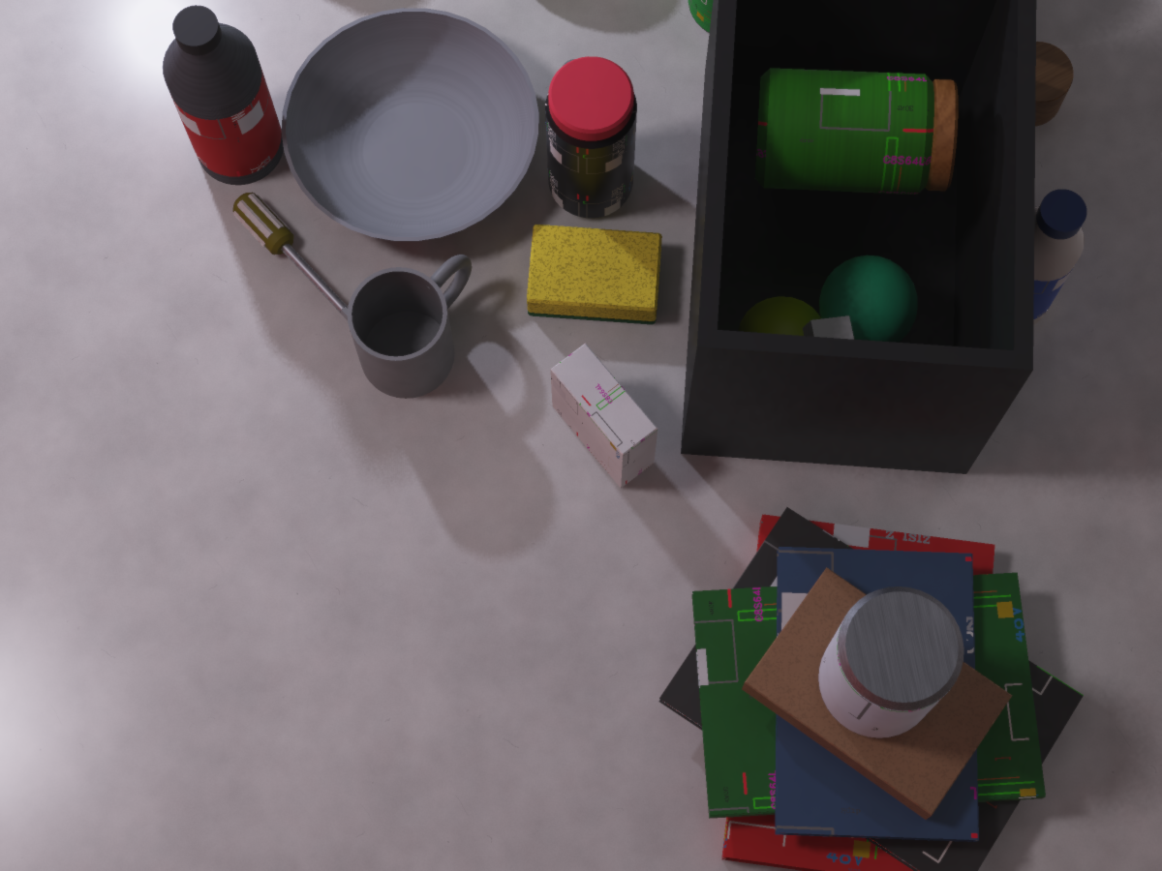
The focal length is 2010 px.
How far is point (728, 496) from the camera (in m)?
1.398
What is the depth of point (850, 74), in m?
1.295
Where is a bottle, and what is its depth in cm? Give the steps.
Location: (222, 98)
Endpoints: (177, 109), (264, 80)
Apparent size = √((264 - 177)² + (109 - 80)²) = 92 px
Physical size ≈ 6.2 cm
Depth = focal length × physical size / apparent size = 2010 × 6.2 / 92 = 135.5 cm
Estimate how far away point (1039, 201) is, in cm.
146.4
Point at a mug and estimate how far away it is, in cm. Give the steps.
Location: (407, 326)
Endpoints: (389, 395), (413, 269)
Apparent size = √((413 - 389)² + (395 - 269)²) = 128 px
Physical size ≈ 9.3 cm
Depth = focal length × physical size / apparent size = 2010 × 9.3 / 128 = 146.0 cm
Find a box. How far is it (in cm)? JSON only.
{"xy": [603, 415], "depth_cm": 133.1}
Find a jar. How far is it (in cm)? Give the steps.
Location: (855, 132)
Endpoints: (757, 127), (956, 136)
Apparent size = √((956 - 757)² + (136 - 127)²) = 199 px
Physical size ≈ 12.6 cm
Depth = focal length × physical size / apparent size = 2010 × 12.6 / 199 = 127.3 cm
